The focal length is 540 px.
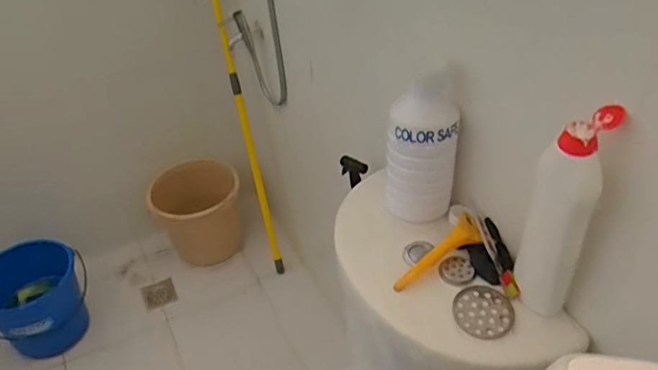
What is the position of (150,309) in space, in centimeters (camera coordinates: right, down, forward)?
(-55.6, 38.8, 168.4)

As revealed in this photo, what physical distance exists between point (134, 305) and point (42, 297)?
258 mm

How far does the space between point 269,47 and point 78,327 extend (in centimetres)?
98.1

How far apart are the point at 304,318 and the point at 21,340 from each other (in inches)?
31.43

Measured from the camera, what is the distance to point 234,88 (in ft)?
5.461

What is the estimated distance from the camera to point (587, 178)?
523 mm

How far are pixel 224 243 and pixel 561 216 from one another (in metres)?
1.358

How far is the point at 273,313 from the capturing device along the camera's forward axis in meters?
1.688

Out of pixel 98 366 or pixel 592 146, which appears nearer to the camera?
pixel 592 146

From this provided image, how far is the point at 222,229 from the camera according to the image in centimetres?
172.2

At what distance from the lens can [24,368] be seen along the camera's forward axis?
5.042ft

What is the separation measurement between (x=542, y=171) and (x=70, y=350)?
1.494 meters

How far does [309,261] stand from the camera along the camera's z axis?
1.739 metres

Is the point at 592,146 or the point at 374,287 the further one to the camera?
the point at 374,287

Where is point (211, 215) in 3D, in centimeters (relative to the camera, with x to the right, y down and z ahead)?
(-36.3, 9.4, 167.4)

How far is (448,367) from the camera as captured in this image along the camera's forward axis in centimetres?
65.3

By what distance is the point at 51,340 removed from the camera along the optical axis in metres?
1.548

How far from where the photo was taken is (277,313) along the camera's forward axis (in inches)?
66.71

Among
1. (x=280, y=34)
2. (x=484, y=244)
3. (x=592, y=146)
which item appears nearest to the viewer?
(x=592, y=146)

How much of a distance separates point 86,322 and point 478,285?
4.337 feet

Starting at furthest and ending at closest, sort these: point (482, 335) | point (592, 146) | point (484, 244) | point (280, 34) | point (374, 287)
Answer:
point (280, 34) → point (374, 287) → point (484, 244) → point (482, 335) → point (592, 146)

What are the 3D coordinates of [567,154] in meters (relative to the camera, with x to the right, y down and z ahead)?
(0.224, -0.029, 0.509)

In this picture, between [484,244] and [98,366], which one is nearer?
[484,244]
